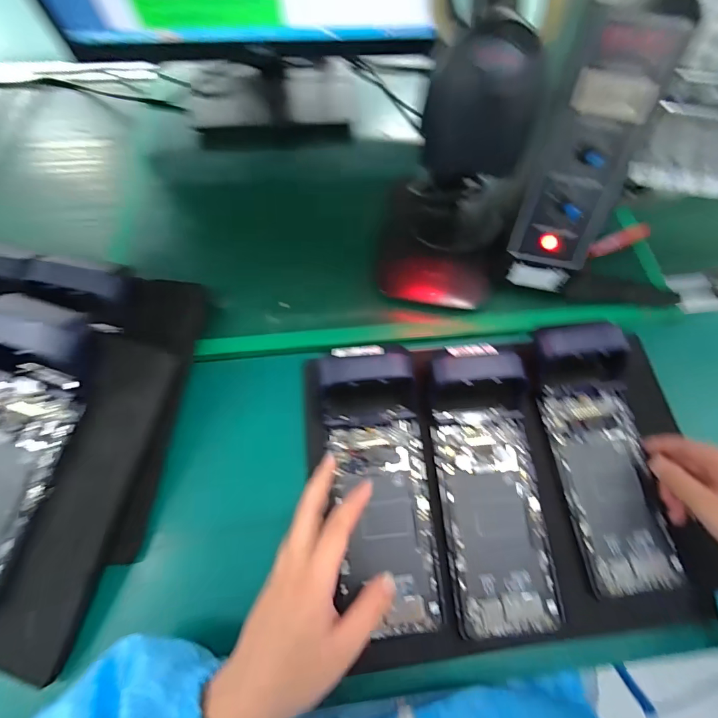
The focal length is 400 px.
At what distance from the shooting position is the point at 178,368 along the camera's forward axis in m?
0.347

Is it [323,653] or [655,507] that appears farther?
[655,507]

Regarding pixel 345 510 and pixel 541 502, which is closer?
pixel 345 510

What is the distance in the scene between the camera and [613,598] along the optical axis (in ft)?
0.992

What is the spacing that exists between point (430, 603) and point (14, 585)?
0.995 feet

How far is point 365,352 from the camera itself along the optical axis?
34.4 centimetres

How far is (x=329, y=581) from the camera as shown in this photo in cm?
25.1

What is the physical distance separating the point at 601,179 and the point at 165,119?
0.525m

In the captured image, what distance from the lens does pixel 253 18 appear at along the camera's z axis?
17.04 inches

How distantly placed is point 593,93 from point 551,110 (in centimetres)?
2.8

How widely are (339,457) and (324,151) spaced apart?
1.410 feet

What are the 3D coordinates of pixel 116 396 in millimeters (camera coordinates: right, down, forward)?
(-192, 29, 330)

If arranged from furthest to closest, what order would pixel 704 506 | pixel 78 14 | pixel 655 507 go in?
pixel 78 14, pixel 655 507, pixel 704 506

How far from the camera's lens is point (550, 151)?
30.4 cm

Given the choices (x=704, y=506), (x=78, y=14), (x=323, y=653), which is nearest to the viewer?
(x=323, y=653)

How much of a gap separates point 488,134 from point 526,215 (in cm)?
13.5

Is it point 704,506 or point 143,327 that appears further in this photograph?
point 143,327

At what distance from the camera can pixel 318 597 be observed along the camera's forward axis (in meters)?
0.246

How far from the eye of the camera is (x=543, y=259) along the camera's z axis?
35.5 centimetres

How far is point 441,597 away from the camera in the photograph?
304 mm

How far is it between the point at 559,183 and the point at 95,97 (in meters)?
0.672

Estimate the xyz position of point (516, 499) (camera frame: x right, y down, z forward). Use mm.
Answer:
(132, 116, 327)

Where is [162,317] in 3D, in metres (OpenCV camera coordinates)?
(-0.186, -0.041, 0.391)
